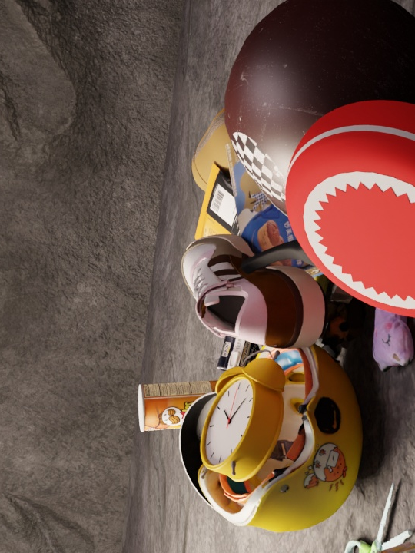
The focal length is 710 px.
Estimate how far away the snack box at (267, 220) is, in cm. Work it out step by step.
Opposite edges: (226, 152), (321, 275)
Physical span ~ 20.1 cm
Span in pixels = sqrt((321 - 226)**2 + (275 - 152)**2) = 155 px
Depth = focal length * physical span / span in pixels = 710 * 20.1 / 155 = 92.1 cm
